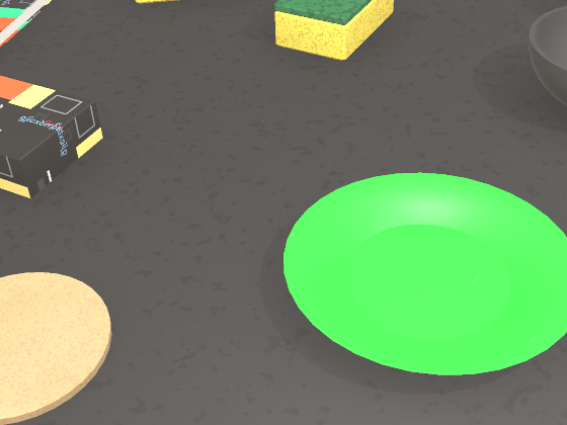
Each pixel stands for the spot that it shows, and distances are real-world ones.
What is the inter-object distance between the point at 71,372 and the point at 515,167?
0.283 meters

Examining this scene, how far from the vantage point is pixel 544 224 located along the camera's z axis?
424 millimetres

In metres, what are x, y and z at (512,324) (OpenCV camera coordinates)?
(0.105, 0.051, 0.377)

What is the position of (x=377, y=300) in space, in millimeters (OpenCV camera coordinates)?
(46, 43, 399)

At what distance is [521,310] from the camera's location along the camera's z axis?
0.386 metres

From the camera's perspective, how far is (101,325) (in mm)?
390

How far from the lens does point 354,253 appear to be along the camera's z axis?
426 millimetres

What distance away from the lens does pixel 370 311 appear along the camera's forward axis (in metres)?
0.394

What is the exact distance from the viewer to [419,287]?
1.330 feet

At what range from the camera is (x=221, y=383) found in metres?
0.367

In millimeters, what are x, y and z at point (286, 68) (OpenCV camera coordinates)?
(2, -105, 589)

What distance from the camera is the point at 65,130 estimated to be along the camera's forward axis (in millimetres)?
487

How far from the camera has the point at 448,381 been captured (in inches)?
14.36

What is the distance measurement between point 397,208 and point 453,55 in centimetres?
19.8

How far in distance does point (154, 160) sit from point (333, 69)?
0.160m
